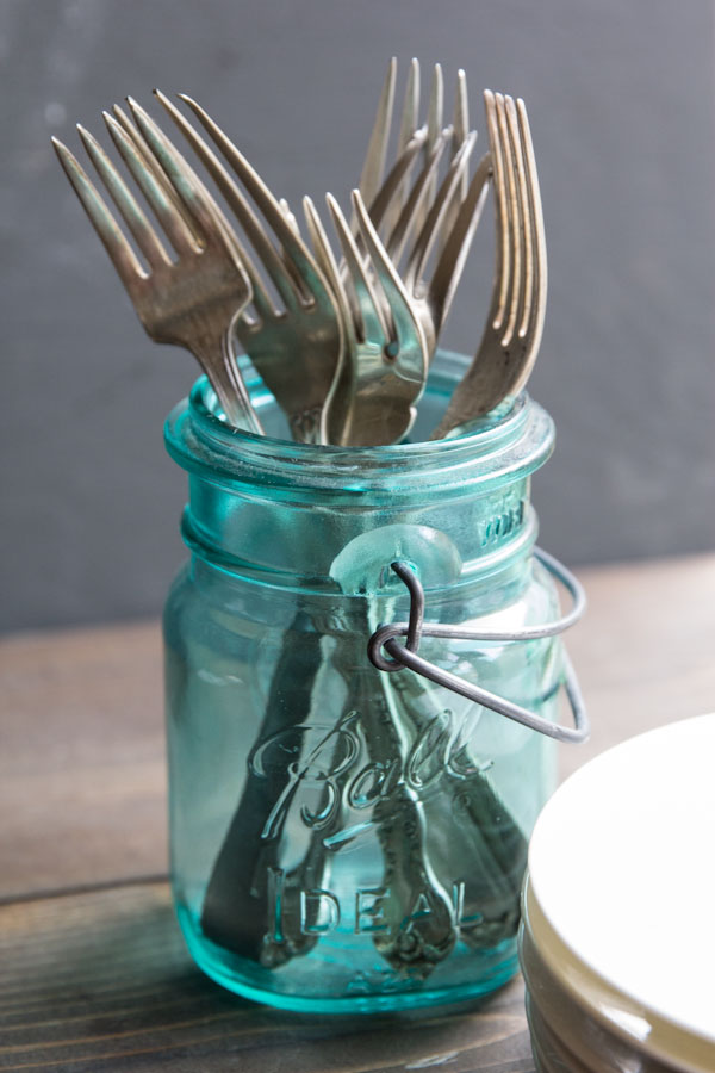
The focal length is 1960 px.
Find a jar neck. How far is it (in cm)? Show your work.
Location: (359, 502)
Opposite edges: (191, 502), (527, 502)
Size in the image = 527 - 191 = 336 px
True size: about 6.9 cm
Depth = focal length * true size / size in the image = 1960 * 6.9 / 336 = 40.2 cm
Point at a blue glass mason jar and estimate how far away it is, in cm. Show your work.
Location: (346, 744)
Opposite edges: (346, 1011), (441, 358)
Size in the image = sqrt((441 - 346)^2 + (1011 - 358)^2) = 660 px
True size: about 14.0 cm
Depth = focal length * true size / size in the image = 1960 * 14.0 / 660 = 41.6 cm
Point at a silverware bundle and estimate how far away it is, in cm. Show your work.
Location: (341, 396)
Opposite edges: (391, 67), (405, 975)
Size in the image = sqrt((405 - 391)^2 + (975 - 67)^2) = 908 px
True size: about 19.3 cm
Depth = focal length * true size / size in the image = 1960 * 19.3 / 908 = 41.7 cm
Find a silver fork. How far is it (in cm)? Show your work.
Location: (296, 279)
Opposite edges: (184, 95), (324, 441)
Size in the image = sqrt((324 - 184)^2 + (441 - 95)^2) = 373 px
True size: about 8.0 cm
Depth = focal length * true size / size in the image = 1960 * 8.0 / 373 = 42.0 cm
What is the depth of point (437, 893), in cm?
41.8
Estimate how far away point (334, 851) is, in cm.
41.4
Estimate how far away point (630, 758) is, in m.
0.396
